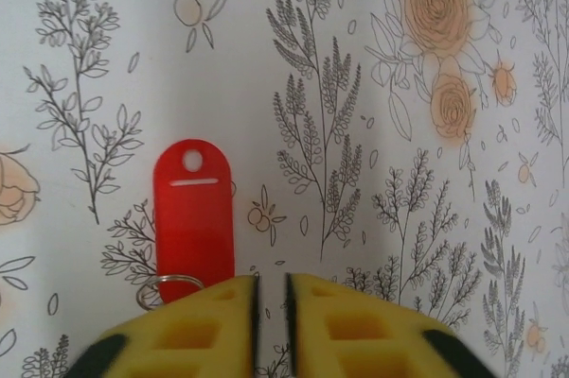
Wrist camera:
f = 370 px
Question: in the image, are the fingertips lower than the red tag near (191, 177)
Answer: Yes.

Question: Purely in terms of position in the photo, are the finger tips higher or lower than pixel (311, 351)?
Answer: Higher.

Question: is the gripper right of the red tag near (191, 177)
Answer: yes

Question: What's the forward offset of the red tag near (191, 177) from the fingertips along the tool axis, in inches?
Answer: Roughly 0.9 inches.

